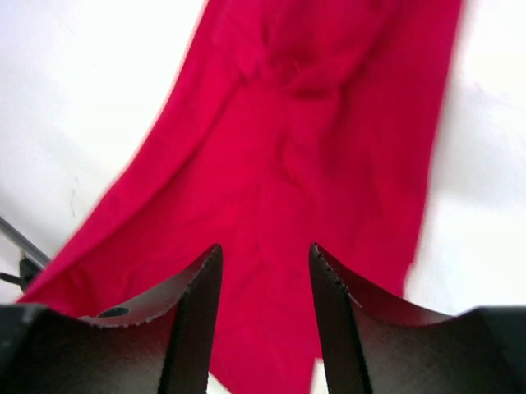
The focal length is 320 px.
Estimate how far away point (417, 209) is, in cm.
22.0
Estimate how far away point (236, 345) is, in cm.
34.8
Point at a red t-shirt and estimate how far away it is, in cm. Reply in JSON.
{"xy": [303, 139], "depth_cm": 24.3}
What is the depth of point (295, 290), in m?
0.287
